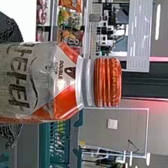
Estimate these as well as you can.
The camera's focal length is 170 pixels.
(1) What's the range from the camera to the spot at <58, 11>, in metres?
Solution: Estimated at 1.469 m.
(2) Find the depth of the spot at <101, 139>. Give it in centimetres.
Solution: The camera is 229.0 cm from the spot at <101, 139>.
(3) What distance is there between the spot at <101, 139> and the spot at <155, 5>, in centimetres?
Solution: Roughly 600.9 cm in a straight line.
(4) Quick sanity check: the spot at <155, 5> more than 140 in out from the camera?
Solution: yep
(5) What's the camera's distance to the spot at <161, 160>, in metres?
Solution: 4.655 m, roughly.
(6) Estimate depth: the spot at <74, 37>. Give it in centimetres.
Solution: The spot at <74, 37> sits about 150.0 cm away.
